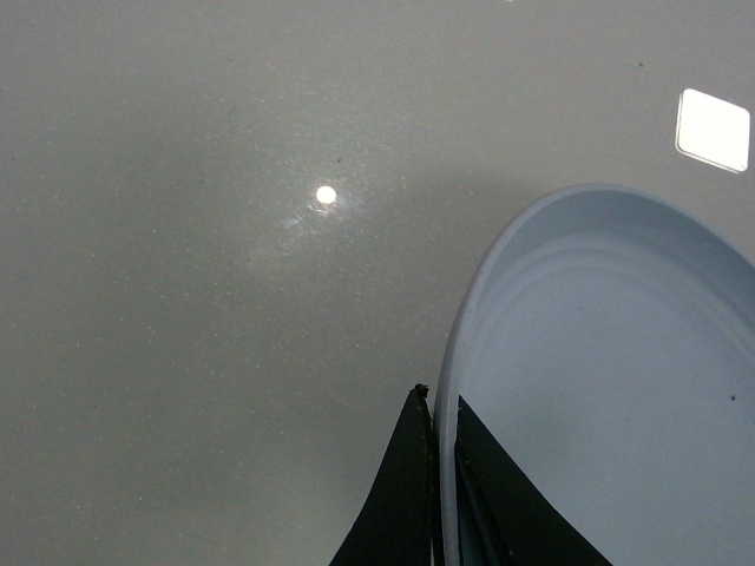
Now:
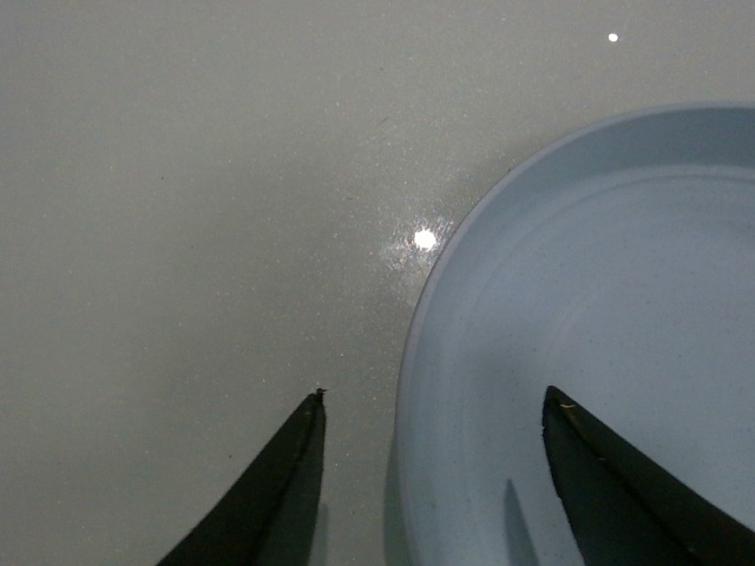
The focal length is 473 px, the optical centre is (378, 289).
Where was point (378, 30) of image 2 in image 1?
[230, 20]
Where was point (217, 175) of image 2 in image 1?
[74, 156]
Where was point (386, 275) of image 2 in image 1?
[237, 252]
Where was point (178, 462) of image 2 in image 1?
[53, 419]
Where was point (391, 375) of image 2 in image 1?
[241, 335]
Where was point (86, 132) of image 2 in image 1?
out of view
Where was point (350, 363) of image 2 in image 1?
[207, 327]
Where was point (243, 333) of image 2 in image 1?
[109, 304]
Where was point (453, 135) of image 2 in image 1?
[297, 127]
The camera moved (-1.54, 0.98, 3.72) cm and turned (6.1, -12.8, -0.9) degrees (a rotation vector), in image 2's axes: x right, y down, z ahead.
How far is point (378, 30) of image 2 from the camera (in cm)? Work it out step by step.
In image 1: (230, 20)
Lens distortion: small
With the camera's turn undone = (230, 20) rotated by (-6.1, 12.8, 0.9) degrees = (348, 91)
Shift in y = 91 - 30 = 61 px
Pixels from centre = 91 - 289 = -198 px
Depth = (focal length · move down - pixels from centre · move ahead) / shift = (473 · 0.98 - (-198) · 3.72) / 61 = (463.54 - (-736.56)) / 61 = 1200.1 / 61 = 19.7 cm
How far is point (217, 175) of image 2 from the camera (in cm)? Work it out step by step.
In image 1: (74, 156)
Lens distortion: small
With the camera's turn undone = (74, 156) rotated by (-6.1, 12.8, 0.9) degrees = (213, 217)
Shift in y = 217 - 175 = 42 px
Pixels from centre = 217 - 289 = -72 px
Depth = (focal length · move down - pixels from centre · move ahead) / shift = (473 · 0.98 - (-72) · 3.72) / 42 = (463.54 - (-267.84)) / 42 = 731.38 / 42 = 17.4 cm
